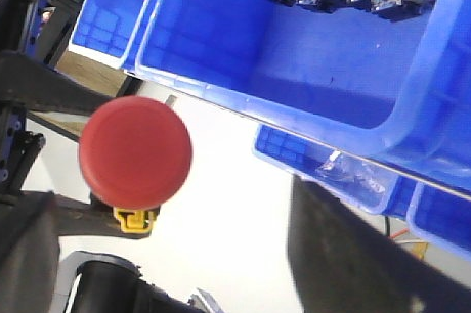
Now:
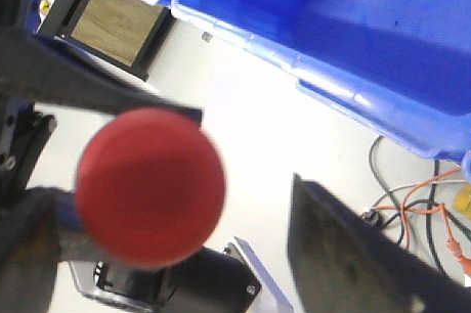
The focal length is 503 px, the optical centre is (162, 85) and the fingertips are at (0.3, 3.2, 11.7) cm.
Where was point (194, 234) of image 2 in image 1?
[171, 182]
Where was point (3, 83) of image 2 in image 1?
[11, 93]
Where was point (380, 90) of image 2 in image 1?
[313, 117]
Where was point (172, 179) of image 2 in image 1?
[149, 146]
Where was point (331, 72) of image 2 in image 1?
[274, 107]
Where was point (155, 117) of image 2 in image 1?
[138, 100]
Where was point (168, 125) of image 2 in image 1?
[148, 106]
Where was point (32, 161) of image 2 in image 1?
[24, 171]
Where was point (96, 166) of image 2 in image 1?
[96, 136]
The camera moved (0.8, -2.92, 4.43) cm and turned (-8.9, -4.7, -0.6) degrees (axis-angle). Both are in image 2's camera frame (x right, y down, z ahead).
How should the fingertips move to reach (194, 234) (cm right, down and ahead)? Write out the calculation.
Same point in image 1: (171, 182)
Lens distortion: small
Without the rotation = (171, 182) rotated by (8.9, 4.7, 0.6) degrees = (211, 103)
Disparity in y = 103 - 234 = -131 px
Pixels from centre = 103 - 85 = 18 px
Depth = (focal length × move down - pixels from centre × move ahead) / disparity = (503 × (-2.92) - 18 × 4.43) / (-131) = (-1468.76 - 79.74) / (-131) = -1548.5 / (-131) = 11.8 cm
Right of the camera = (x - centre x) × depth / focal length = (194 - 162) × 11.8 / 503 = 0.8 cm
Down from the camera = (y - centre y) × depth / focal length = (234 - 85) × 11.8 / 503 = 3.5 cm
From the fingertips = (right, down, depth) - fingertips = (0.8, 3.5, 11.8) - (0.3, 3.2, 11.7) = (0.5, 0.3, 0.1) cm
If I closed now, would that point be between the fingertips? yes
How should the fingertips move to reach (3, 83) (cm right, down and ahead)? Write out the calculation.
Same point in image 1: (11, 93)
Lens distortion: small
Without the rotation = (11, 93) rotated by (8.9, 4.7, 0.6) degrees = (54, 14)
Disparity in y = 14 - 83 = -69 px
Pixels from centre = 14 - 85 = -71 px
Depth = (focal length × move down - pixels from centre × move ahead) / disparity = (503 × (-2.92) - (-71) × 4.43) / (-69) = (-1468.76 - (-314.53)) / (-69) = -1154.23 / (-69) = 16.7 cm
Right of the camera = (x - centre x) × depth / focal length = (3 - 162) × 16.7 / 503 = -5.3 cm
Down from the camera = (y - centre y) × depth / focal length = (83 - 85) × 16.7 / 503 = -0.1 cm
From the fingertips = (right, down, depth) - fingertips = (-5.3, -0.1, 16.7) - (0.3, 3.2, 11.7) = (-5.6, -3.3, 5.0) cm
If I closed now, would that point be between the fingertips? no
